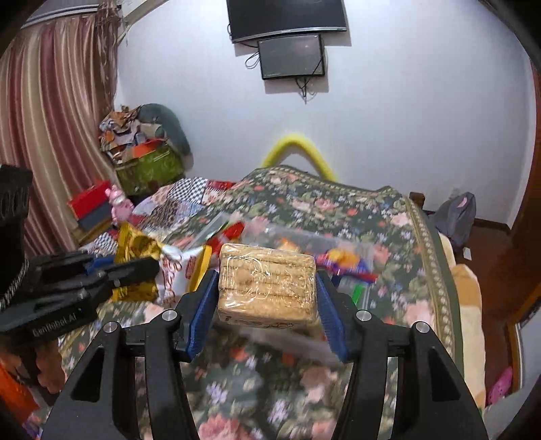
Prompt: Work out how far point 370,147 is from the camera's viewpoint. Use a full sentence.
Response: In this image, the depth of point 370,147 is roughly 1172 mm.

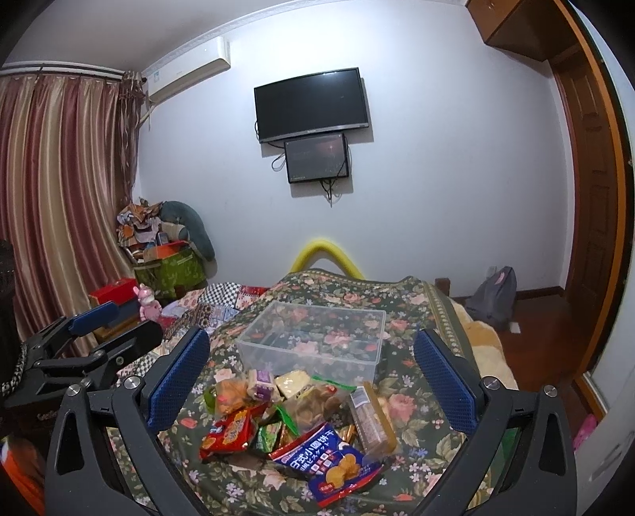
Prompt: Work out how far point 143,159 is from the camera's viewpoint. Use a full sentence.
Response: In this image, the depth of point 143,159 is roughly 1783 mm.

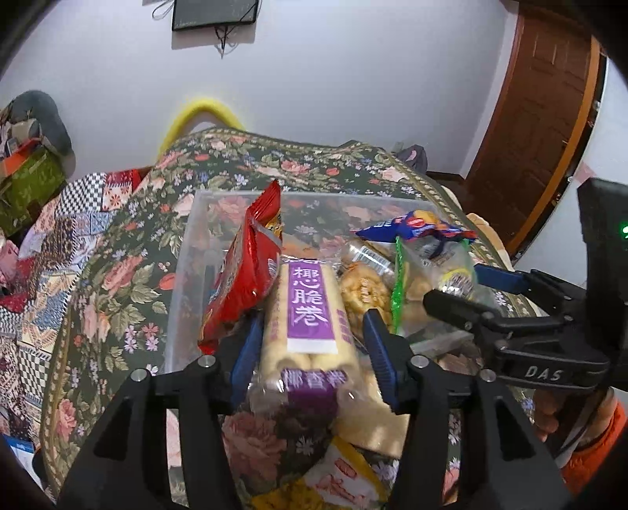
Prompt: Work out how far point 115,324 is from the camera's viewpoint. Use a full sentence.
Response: In this image, the depth of point 115,324 is roughly 161 mm.

